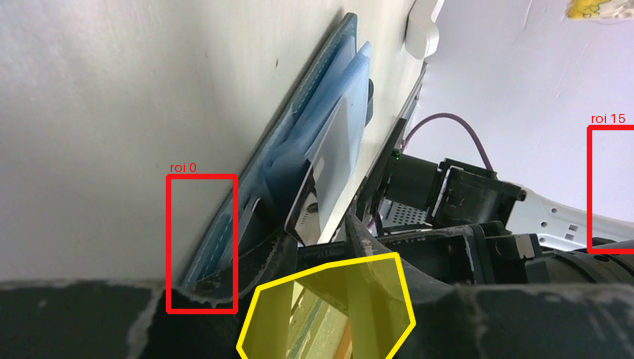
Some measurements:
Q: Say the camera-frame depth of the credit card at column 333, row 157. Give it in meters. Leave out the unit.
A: 0.141
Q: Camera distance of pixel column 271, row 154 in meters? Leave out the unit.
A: 0.110
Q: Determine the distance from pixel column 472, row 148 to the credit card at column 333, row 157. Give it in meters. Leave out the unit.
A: 0.628
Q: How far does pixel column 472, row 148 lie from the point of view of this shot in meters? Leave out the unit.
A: 0.682
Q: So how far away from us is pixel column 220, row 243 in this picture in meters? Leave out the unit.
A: 0.097
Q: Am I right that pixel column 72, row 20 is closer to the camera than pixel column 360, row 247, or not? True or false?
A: true
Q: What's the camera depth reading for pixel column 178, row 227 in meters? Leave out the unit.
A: 0.080
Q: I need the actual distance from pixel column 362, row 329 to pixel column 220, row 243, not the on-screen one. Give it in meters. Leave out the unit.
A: 0.048
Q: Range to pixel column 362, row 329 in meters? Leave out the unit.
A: 0.077
